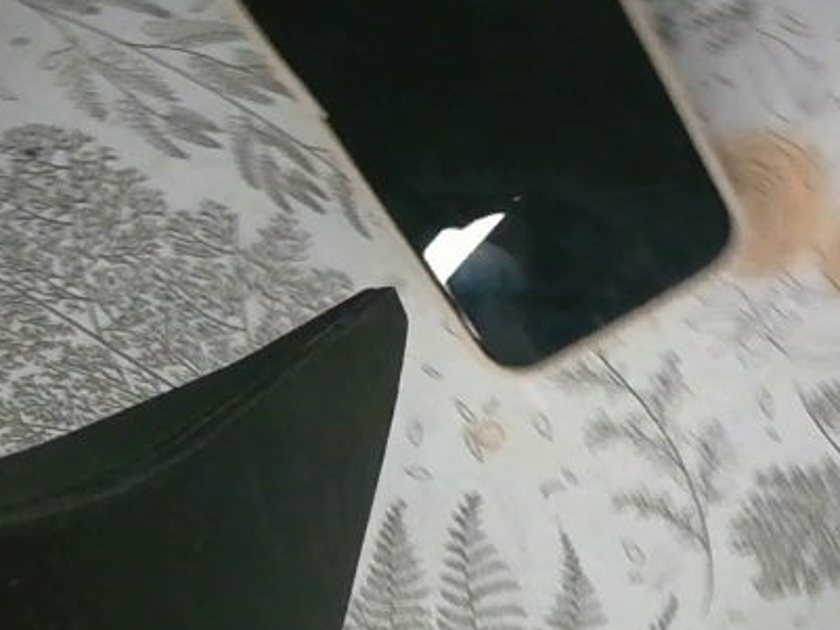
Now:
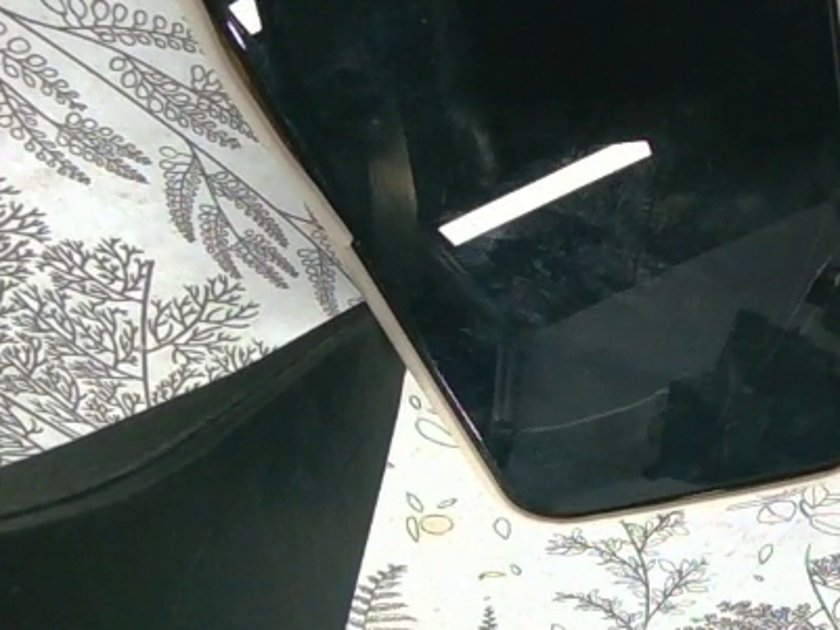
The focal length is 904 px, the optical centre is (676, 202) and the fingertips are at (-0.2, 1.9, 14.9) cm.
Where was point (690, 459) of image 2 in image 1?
[605, 281]
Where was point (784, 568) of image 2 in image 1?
[790, 417]
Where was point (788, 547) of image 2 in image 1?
[781, 389]
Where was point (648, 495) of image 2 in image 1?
[586, 325]
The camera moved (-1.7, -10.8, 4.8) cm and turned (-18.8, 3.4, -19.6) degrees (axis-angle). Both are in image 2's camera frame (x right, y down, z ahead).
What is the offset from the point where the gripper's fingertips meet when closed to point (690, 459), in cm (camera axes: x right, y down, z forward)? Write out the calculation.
Same point in image 1: (605, 281)
Lens distortion: small
Corrected for the turn = (605, 281) rotated by (18.8, -3.4, 19.6) degrees = (577, -54)
Parallax in y = -54 − 459 = -513 px
Pixels from centre = -54 − 202 = -256 px
Depth = (focal length × move down − pixels from centre × move ahead) / parallax = (904 × (-10.8) − (-256) × 4.8) / (-513) = (-9763.2 − (-1228.8)) / (-513) = -8534.4 / (-513) = 16.6 cm
Right of the camera = (x − centre x) × depth / focal length = (690 − 676) × 16.6 / 904 = 0.3 cm
Down from the camera = (y − centre y) × depth / focal length = (459 − 202) × 16.6 / 904 = 4.7 cm
From the fingertips = (right, down, depth) − fingertips = (0.3, 4.7, 16.6) − (-0.2, 1.9, 14.9) = (0.5, 2.8, 1.7) cm
Between the fingers? no
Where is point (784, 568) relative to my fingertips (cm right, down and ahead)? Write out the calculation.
Same point in image 1: (790, 417)
Lens distortion: small
Corrected for the turn = (790, 417) rotated by (18.8, -3.4, 19.6) degrees = (708, 137)
Parallax in y = 137 − 568 = -431 px
Pixels from centre = 137 − 202 = -65 px
Depth = (focal length × move down − pixels from centre × move ahead) / parallax = (904 × (-10.8) − (-65) × 4.8) / (-431) = (-9763.2 − (-312)) / (-431) = -9451.2 / (-431) = 21.9 cm
Right of the camera = (x − centre x) × depth / focal length = (784 − 676) × 21.9 / 904 = 2.6 cm
Down from the camera = (y − centre y) × depth / focal length = (568 − 202) × 21.9 / 904 = 8.9 cm
From the fingertips = (right, down, depth) − fingertips = (2.6, 8.9, 21.9) − (-0.2, 1.9, 14.9) = (2.8, 7.0, 7.0) cm
Between the fingers? no
